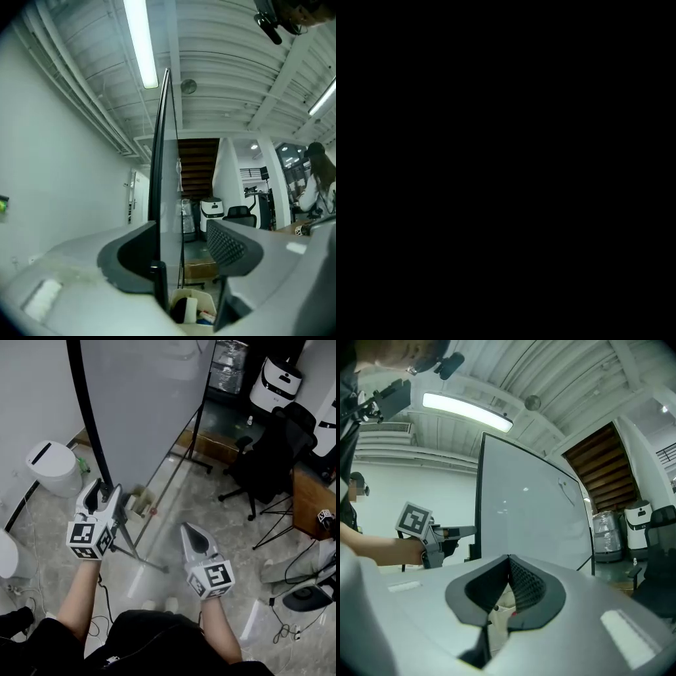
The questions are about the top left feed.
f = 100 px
1. How distant is pixel <118, 198> from the staircase located at <198, 167>?
[A] 31.6 ft
[B] 4.2 ft
[C] 8.2 ft
[D] 16.1 ft
C
2. How distant is pixel <146, 99> from pixel <201, 89>?
[A] 3.2 ft
[B] 6.8 ft
[C] 1.5 ft
[D] 0.7 ft
A
3. How distant is pixel <221, 179> from pixel <130, 87>?
[A] 9.2 ft
[B] 2.5 ft
[C] 4.8 ft
[D] 1.3 ft
A
